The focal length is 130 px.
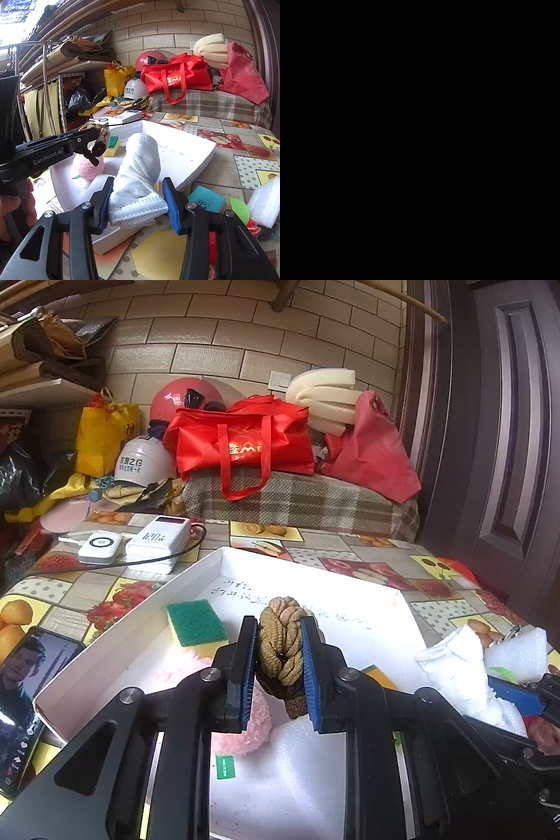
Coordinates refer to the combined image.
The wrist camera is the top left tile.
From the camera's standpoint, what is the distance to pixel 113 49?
103.5cm

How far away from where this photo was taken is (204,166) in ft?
0.763

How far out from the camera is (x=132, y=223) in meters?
0.078

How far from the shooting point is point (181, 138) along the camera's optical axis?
0.324m

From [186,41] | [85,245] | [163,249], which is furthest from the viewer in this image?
[186,41]

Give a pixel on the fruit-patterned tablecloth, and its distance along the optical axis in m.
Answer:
[248,155], 0.268 m

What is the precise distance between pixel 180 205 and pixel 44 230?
85 mm

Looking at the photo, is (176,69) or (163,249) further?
(176,69)

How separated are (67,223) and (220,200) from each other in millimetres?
178

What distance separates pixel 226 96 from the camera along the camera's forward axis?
1.834 ft

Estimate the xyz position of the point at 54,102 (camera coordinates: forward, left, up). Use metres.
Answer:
(0.947, 0.734, 0.334)

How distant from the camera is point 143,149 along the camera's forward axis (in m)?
0.122

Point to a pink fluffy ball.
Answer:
[90, 166]

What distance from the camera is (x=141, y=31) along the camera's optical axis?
0.871 meters

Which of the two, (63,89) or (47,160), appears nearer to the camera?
(47,160)

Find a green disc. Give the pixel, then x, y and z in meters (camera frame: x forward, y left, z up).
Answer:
(240, 209), at (0.098, -0.109, -0.073)

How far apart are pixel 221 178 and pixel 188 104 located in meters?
0.547

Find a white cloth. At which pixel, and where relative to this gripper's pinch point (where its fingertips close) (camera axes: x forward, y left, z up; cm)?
(138, 172), offset (-2.0, 0.1, 1.5)

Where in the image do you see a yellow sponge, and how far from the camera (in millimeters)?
(111, 152), 294 millimeters

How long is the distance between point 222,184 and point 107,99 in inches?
37.13

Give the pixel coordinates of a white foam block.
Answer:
[267, 200]

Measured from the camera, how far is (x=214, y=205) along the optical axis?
13.7 cm

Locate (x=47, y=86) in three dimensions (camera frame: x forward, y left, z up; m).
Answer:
(0.710, 0.647, 0.385)
